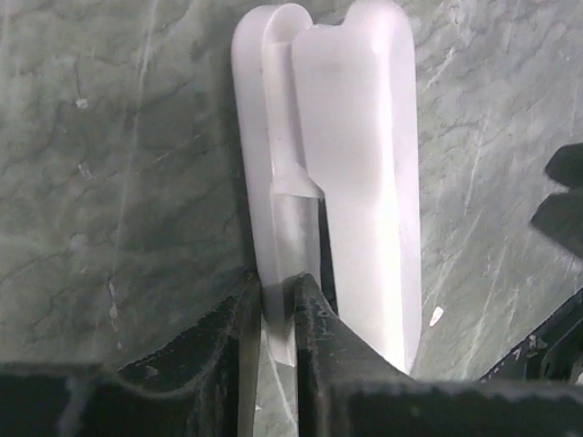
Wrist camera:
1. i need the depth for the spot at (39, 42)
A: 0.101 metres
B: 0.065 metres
A
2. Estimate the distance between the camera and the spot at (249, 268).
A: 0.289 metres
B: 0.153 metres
B
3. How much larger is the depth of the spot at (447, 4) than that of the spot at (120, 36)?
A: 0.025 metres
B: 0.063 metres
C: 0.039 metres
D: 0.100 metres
B
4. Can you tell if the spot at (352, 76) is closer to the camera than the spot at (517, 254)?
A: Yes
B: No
A
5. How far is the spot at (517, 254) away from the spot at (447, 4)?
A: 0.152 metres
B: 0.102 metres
A
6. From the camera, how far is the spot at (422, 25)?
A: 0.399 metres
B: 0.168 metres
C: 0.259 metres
B
